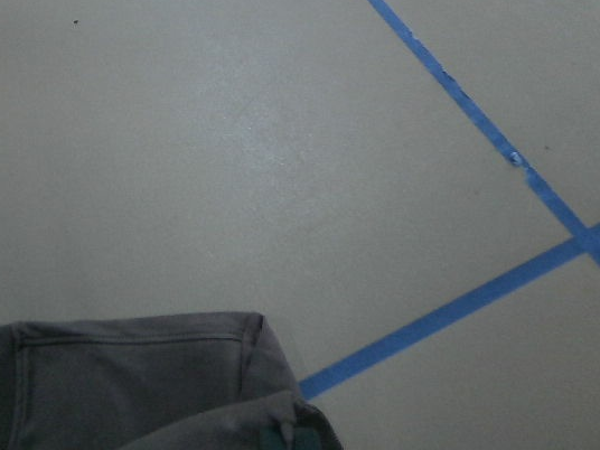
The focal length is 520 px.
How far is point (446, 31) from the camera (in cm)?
37.4
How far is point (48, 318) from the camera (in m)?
0.302
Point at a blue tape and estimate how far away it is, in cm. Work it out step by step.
Location: (528, 271)
Opposite edges: (302, 391), (579, 245)
Size in pixels = √((579 − 302)² + (391 − 245)²) = 313 px
Physical size ≈ 17.4 cm
Depth = focal length × physical size / size in pixels = 520 × 17.4 / 313 = 28.9 cm
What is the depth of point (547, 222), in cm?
29.7
